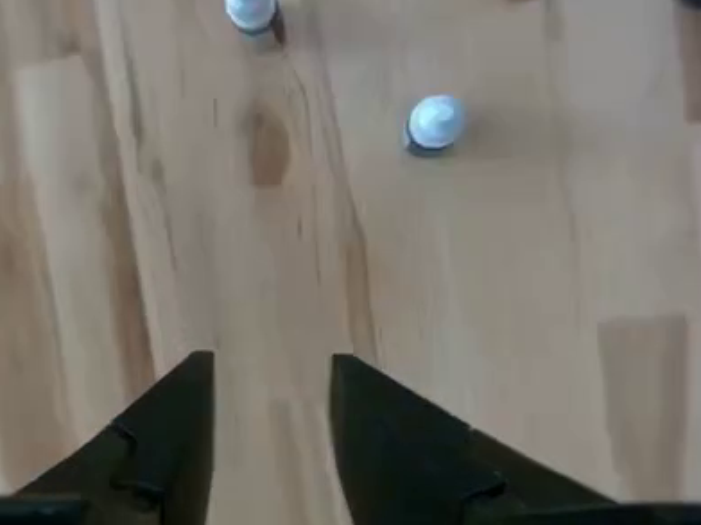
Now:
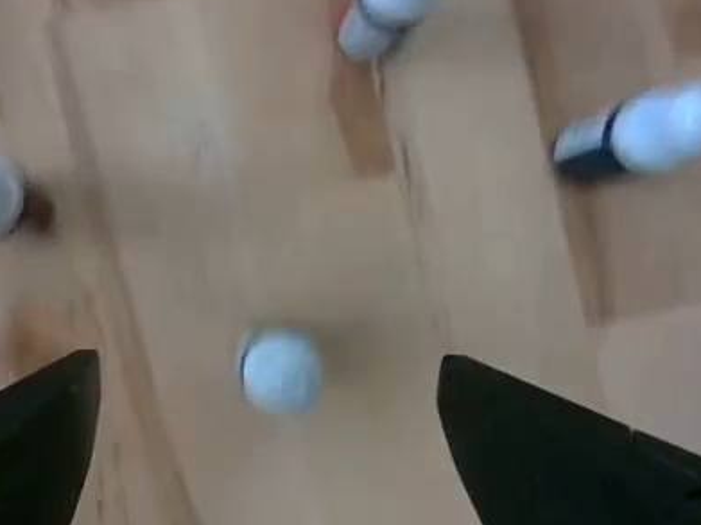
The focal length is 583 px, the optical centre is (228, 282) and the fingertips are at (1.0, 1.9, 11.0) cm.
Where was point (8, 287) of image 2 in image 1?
[250, 79]
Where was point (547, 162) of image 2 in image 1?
out of view
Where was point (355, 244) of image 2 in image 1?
[500, 53]
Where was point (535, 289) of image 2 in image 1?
[646, 91]
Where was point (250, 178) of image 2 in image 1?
[425, 5]
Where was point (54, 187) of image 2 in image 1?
[287, 11]
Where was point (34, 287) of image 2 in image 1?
[268, 80]
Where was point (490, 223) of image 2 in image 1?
[613, 38]
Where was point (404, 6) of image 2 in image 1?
out of view
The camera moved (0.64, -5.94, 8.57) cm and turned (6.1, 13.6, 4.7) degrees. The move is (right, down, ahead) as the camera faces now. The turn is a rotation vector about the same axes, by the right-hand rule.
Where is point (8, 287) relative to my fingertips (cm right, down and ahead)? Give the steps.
Same point in image 1: (250, 79)
Lens distortion: small
With the camera's turn undone = (250, 79) rotated by (-6.1, -13.6, -4.7) degrees = (97, 147)
Parallax in y = 147 - 287 = -140 px
Pixels from centre = 147 - 282 = -135 px
Depth = (focal length * move down - pixels from centre * move ahead) / parallax = (583 * (-5.94) - (-135) * 8.57) / (-140) = (-3463.02 - (-1156.95)) / (-140) = -2306.07 / (-140) = 16.5 cm
Right of the camera = (x - centre x) * depth / focal length = (8 - 228) * 16.5 / 583 = -6.2 cm
Down from the camera = (y - centre y) * depth / focal length = (287 - 282) * 16.5 / 583 = 0.1 cm
From the fingertips = (right, down, depth) - fingertips = (-6.2, 0.1, 16.5) - (1.0, 1.9, 11.0) = (-7.2, -1.8, 5.5) cm
Between the fingers? no
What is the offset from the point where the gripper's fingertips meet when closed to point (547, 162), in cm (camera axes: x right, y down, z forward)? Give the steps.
Same point in image 1: out of view, so can't triangulate
Depth by eye ~ 16.6 cm
Right of the camera = (x - centre x) * depth / focal length = (547 - 228) * 16.6 / 583 = 9.1 cm
Down from the camera = (y - centre y) * depth / focal length = (162 - 282) * 16.6 / 583 = -3.4 cm
From the fingertips = (right, down, depth) - fingertips = (9.1, -3.4, 16.6) - (1.0, 1.9, 11.0) = (8.1, -5.3, 5.6) cm
Between the fingers? no
